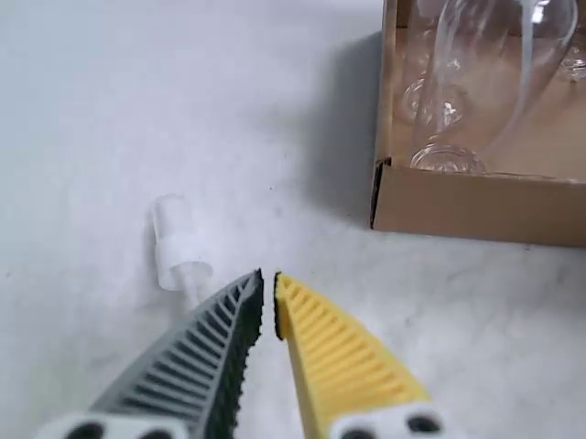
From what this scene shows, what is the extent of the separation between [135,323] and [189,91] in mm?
137

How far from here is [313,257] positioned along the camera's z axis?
0.594ft

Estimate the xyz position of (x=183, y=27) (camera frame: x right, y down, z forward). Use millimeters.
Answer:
(-73, -128, 274)

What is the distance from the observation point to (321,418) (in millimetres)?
80

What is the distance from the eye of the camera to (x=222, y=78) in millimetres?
246

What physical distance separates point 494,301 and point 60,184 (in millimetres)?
213

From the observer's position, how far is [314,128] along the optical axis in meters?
0.22

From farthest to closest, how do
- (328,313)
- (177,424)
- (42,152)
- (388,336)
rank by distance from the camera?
(42,152)
(388,336)
(328,313)
(177,424)

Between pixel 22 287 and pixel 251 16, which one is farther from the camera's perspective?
pixel 251 16

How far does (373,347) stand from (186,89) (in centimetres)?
19.9

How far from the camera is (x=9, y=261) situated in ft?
0.64

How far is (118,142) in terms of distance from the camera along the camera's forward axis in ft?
0.74

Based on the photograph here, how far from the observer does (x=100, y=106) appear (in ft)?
0.80

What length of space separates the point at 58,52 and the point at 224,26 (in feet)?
0.37

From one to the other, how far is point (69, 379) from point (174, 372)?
10.0 centimetres

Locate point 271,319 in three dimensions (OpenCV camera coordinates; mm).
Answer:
(-9, 39, 164)

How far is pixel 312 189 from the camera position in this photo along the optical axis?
0.20 m

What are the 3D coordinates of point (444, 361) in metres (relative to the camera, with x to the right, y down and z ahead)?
(0.056, 0.052, 0.154)

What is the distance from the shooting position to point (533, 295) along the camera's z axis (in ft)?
0.54

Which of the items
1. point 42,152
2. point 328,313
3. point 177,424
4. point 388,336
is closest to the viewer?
point 177,424

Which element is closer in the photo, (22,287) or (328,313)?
(328,313)

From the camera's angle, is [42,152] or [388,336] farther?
[42,152]

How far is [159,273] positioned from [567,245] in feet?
0.56
